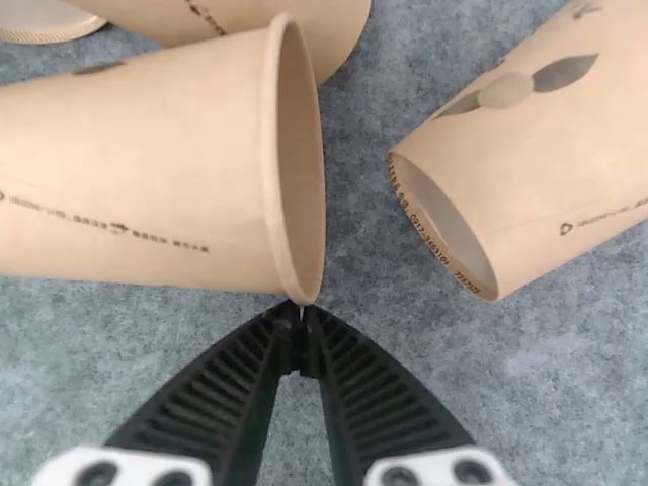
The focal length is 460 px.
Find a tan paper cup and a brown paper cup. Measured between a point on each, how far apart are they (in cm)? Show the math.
Tan paper cup: at (331, 24), depth ~ 12.7 cm
Brown paper cup: at (165, 167), depth ~ 8.7 cm
Difference in the image plane ~ 5.6 cm
Depth difference = 12.7 - 8.7 = 4.0 cm
Total distance = sqrt(difference in the image plane**2 + depth difference**2) = sqrt(5.6**2 + 4.0**2) = 6.9 cm
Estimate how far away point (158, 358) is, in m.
0.149
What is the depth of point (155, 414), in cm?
8.5
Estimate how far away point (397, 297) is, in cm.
15.8
